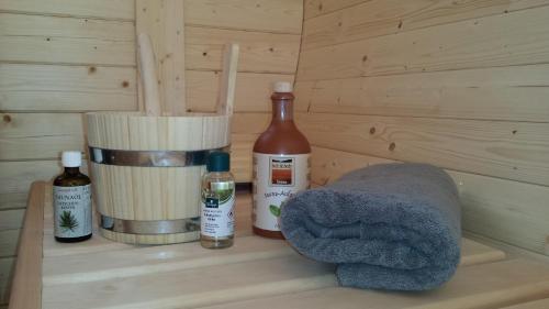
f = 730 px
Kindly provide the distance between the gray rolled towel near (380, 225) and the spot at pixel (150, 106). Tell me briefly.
About 0.500 metres, straight-line.
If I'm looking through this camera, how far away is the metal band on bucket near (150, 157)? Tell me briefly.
1.181 metres.
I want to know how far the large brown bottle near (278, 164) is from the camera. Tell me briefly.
Around 1.252 metres.
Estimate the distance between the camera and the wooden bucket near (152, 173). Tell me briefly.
Maybe 1.183 metres.
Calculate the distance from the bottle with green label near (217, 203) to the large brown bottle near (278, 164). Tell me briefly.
I'd say 0.137 metres.
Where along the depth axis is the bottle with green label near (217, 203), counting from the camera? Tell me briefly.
1.180 metres from the camera.
